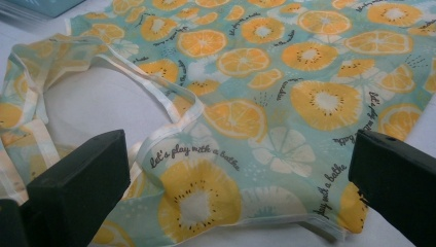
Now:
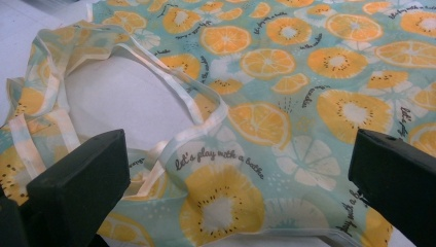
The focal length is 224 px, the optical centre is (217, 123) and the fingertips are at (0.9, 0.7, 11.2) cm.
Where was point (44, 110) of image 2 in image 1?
[22, 123]
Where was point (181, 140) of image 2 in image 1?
[155, 139]
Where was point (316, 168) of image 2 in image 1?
[292, 156]
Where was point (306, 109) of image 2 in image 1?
[281, 101]
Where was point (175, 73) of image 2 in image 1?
[153, 78]
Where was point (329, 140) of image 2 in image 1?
[303, 129]
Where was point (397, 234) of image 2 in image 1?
[374, 213]
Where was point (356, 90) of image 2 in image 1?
[327, 79]
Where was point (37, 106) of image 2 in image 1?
[15, 120]
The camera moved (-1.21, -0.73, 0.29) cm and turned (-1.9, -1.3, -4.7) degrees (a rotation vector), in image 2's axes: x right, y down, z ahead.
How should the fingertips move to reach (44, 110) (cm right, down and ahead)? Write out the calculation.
In image 1: (22, 123)
Lens distortion: small
Without the rotation = (22, 123) rotated by (1.9, 1.3, 4.7) degrees = (31, 100)
Disparity in x = 31 - 44 = -13 px
Pixels from centre = 31 - 217 = -186 px
Depth = (focal length * move right - pixels from centre * move ahead) / disparity = (224 * (-1.21) - (-186) * 0.29) / (-13) = (-271.04 - (-53.94)) / (-13) = -217.1 / (-13) = 16.7 cm
Right of the camera = (x - centre x) * depth / focal length = (44 - 217) * 16.7 / 224 = -12.9 cm
Down from the camera = (y - centre y) * depth / focal length = (110 - 123) * 16.7 / 224 = -1.0 cm
Offset = (right, down, depth) - fingertips = (-12.9, -1.0, 16.7) - (0.9, 0.7, 11.2) = (-13.8, -1.7, 5.5) cm
Between the fingers? no
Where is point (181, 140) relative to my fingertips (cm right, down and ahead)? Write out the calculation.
In image 1: (155, 139)
Lens distortion: small
Without the rotation = (155, 139) rotated by (1.9, 1.3, 4.7) degrees = (160, 127)
Disparity in x = 160 - 181 = -21 px
Pixels from centre = 160 - 217 = -57 px
Depth = (focal length * move right - pixels from centre * move ahead) / disparity = (224 * (-1.21) - (-57) * 0.29) / (-21) = (-271.04 - (-16.53)) / (-21) = -254.51 / (-21) = 12.1 cm
Right of the camera = (x - centre x) * depth / focal length = (181 - 217) * 12.1 / 224 = -1.9 cm
Down from the camera = (y - centre y) * depth / focal length = (140 - 123) * 12.1 / 224 = 0.9 cm
Offset = (right, down, depth) - fingertips = (-1.9, 0.9, 12.1) - (0.9, 0.7, 11.2) = (-2.8, 0.2, 0.9) cm
Between the fingers? maybe
